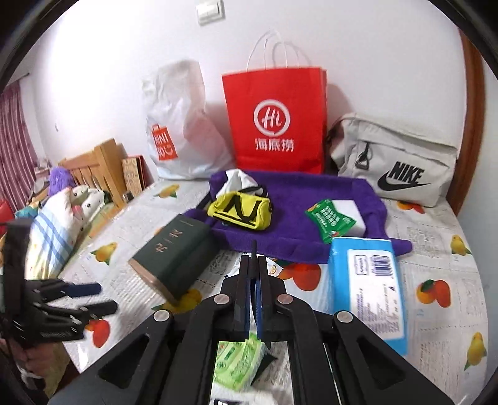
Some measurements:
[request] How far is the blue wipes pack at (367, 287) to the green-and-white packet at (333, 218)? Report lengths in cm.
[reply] 14.2 centimetres
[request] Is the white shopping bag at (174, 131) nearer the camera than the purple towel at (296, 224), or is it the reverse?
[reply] the purple towel
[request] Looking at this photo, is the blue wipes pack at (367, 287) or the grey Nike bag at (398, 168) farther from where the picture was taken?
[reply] the grey Nike bag
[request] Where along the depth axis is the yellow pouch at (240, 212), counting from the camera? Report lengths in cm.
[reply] 34.4 centimetres
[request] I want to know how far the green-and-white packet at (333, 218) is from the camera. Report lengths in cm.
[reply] 29.4 centimetres
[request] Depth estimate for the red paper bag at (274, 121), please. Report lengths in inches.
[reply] 15.7 inches
